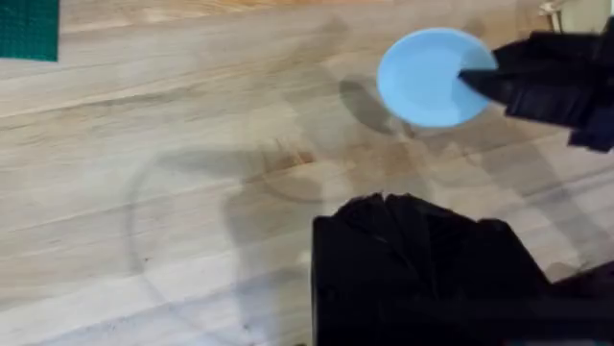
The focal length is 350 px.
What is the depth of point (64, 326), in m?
0.435
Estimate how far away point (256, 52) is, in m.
0.491
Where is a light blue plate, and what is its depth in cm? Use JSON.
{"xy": [425, 94], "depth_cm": 35.9}
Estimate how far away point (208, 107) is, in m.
0.476
